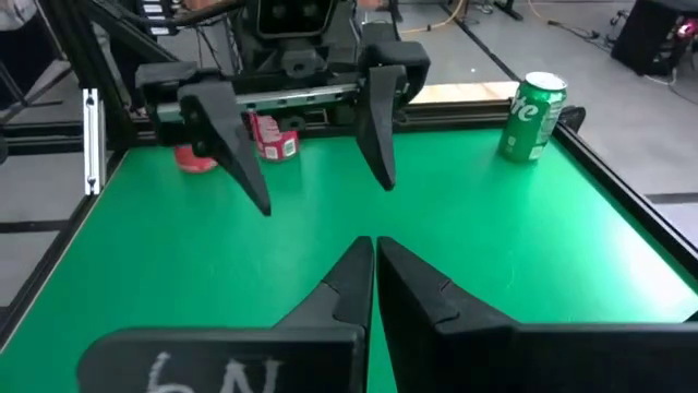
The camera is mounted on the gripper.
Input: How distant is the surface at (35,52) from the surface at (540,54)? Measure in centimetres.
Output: Estimated: 383.3 cm.
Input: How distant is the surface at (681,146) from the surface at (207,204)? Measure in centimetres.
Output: Estimated: 264.2 cm.
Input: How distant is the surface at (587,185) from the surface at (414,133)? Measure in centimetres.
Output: Estimated: 26.8 cm.
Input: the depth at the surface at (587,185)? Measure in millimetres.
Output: 508 mm, roughly.
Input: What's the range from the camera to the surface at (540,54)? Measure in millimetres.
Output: 3092 mm, roughly.
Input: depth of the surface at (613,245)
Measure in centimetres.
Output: About 42.5 cm from the camera.
